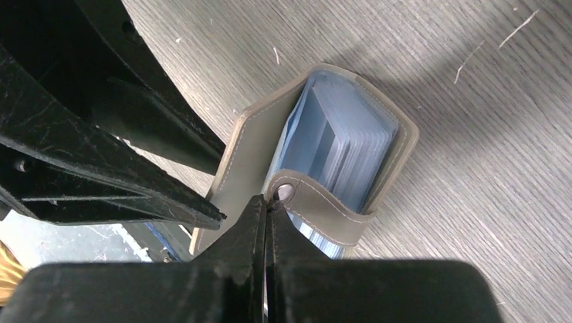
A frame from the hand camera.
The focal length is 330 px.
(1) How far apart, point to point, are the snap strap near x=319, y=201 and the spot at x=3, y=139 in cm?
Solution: 10.6
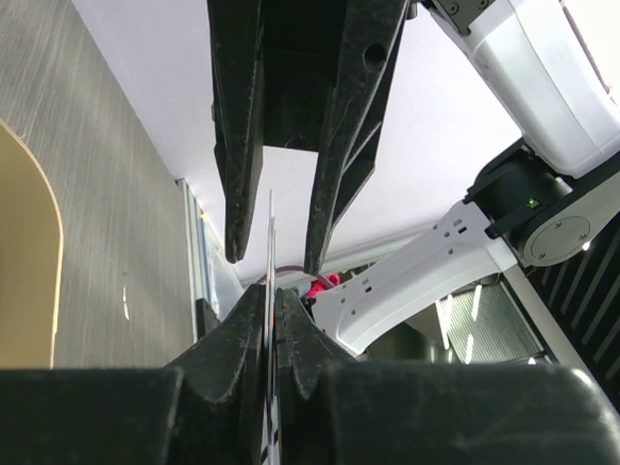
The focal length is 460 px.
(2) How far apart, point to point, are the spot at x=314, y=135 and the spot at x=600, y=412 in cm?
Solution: 19.5
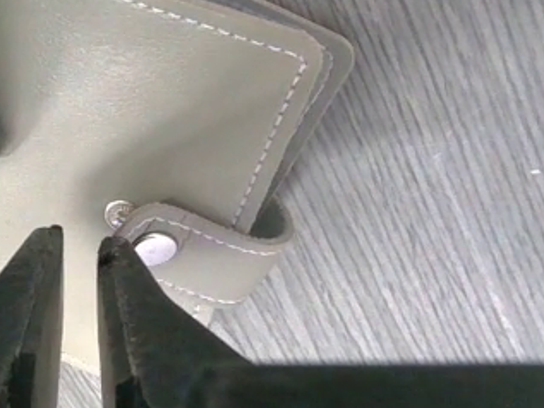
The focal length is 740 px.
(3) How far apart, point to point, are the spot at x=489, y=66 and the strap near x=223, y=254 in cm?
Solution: 6.5
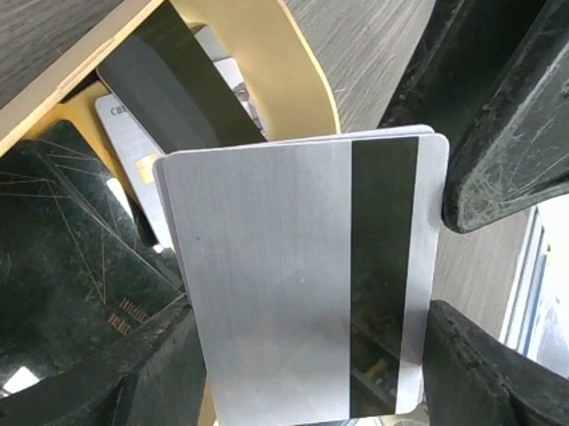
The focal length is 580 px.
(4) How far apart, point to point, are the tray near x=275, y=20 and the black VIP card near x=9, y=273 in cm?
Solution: 13.7
